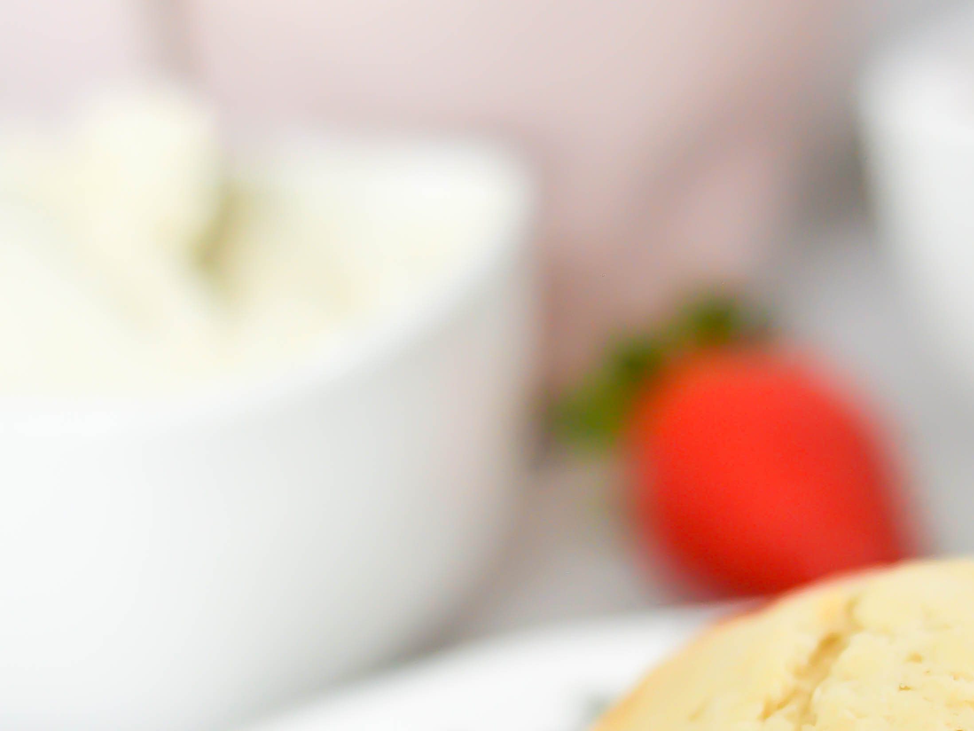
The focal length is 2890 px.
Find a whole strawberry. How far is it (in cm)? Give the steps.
Position in the image: (743, 457)
Edge pixels: (614, 357), (887, 561)
Size in pixels = sqrt((887 - 614)^2 + (561 - 357)^2) = 341 px
True size ≈ 4.1 cm
Distance = focal length * true size / size in pixels = 2890 * 4.1 / 341 = 34.7 cm
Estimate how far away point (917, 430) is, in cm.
39.9
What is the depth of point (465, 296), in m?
0.32
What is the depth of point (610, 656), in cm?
29.7
